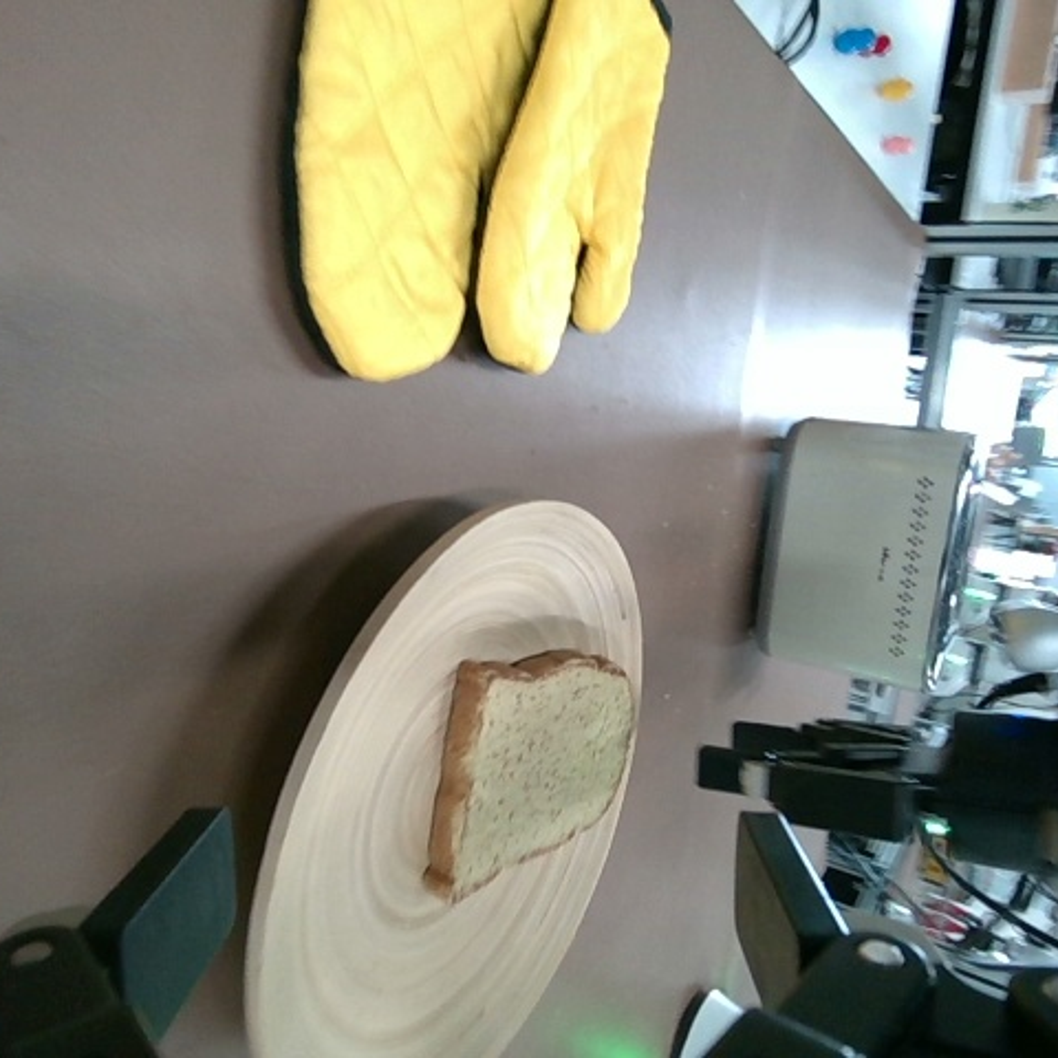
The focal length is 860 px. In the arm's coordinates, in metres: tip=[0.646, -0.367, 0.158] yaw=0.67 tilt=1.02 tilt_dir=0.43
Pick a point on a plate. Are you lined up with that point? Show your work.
Plate: pixel (366, 968)
Spot straight below the gripper: (34, 675)
Offset right in the picture: about 0.102 m
Offset up in the picture: about -0.180 m
Picture right, in the arm's axes = (cos(yaw), sin(yaw)) = (cos(0.67), sin(0.67)) = (0.784, 0.621)
Picture up, in the arm's axes = (-sin(yaw), cos(yaw)) = (-0.621, 0.784)
Move = offset right * picture right + offset up * picture up = 0.102 * (0.784, 0.621) + (-0.180) * (-0.621, 0.784) = (0.192, -0.078) m
Target = tip + move = (0.646, -0.367) + (0.192, -0.078) = (0.838, -0.445) m
Length of the move = sqrt(0.192^2 + (-0.078)^2) = 0.207 m
Lined up (within 0.02 m)? 0.207 >= 0.02, so no
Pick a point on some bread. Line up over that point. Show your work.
Bread: pixel (538, 739)
Spot straight below the gripper: (34, 675)
Offset right in the picture: about 0.225 m
Offset up in the picture: about -0.125 m
Picture right, in the arm's axes = (cos(yaw), sin(yaw)) = (cos(0.67), sin(0.67)) = (0.784, 0.621)
Picture up, in the arm's axes = (-sin(yaw), cos(yaw)) = (-0.621, 0.784)
Move = offset right * picture right + offset up * picture up = 0.225 * (0.784, 0.621) + (-0.125) * (-0.621, 0.784) = (0.254, 0.042) m
Target = tip + move = (0.646, -0.367) + (0.254, 0.042) = (0.900, -0.325) m
Length of the move = sqrt(0.254^2 + 0.042^2) = 0.257 m
Lined up already (within 0.02 m)? 0.257 >= 0.02, so no
